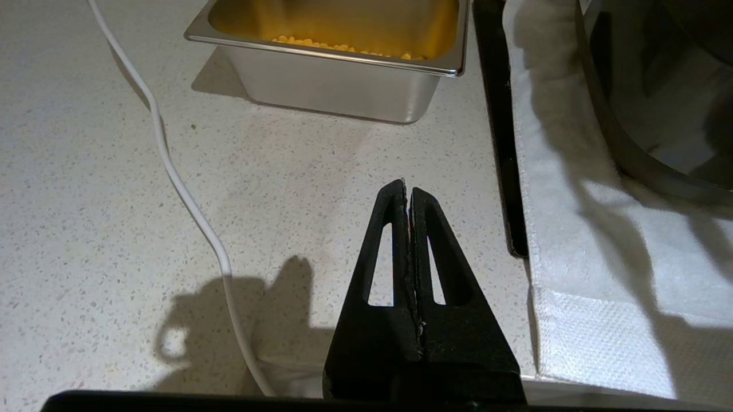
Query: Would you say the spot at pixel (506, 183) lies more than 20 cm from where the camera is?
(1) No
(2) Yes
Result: 2
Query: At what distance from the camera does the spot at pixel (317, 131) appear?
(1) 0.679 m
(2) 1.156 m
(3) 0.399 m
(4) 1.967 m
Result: 3
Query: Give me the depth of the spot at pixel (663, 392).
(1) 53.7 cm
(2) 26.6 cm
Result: 2
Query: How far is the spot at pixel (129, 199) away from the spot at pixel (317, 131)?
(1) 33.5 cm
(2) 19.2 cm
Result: 2
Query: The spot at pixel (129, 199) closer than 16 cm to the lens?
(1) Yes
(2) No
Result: 2
